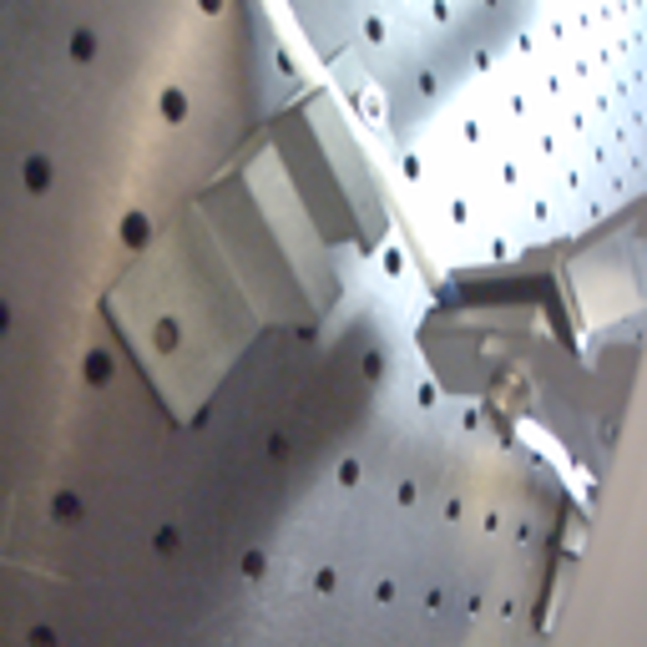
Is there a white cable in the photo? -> Yes, a white cable runs down from the top of the photo.
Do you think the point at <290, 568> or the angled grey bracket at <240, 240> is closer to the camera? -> the angled grey bracket at <240, 240>
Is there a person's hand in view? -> No, no hand is visible.
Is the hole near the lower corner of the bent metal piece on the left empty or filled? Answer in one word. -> Empty
